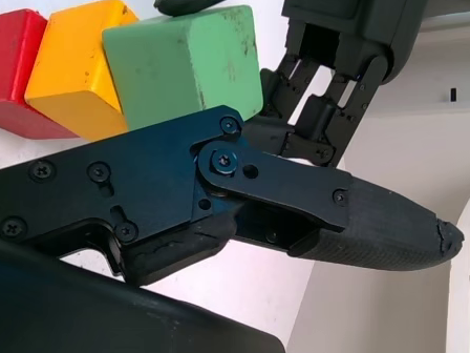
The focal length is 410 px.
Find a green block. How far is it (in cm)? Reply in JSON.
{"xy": [177, 66], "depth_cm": 17.8}
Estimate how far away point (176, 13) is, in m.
0.18
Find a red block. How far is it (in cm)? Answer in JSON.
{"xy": [3, 44], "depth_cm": 20.6}
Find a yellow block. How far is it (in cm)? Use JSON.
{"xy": [70, 86], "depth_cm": 19.0}
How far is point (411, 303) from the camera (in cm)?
100.5
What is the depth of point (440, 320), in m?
0.96
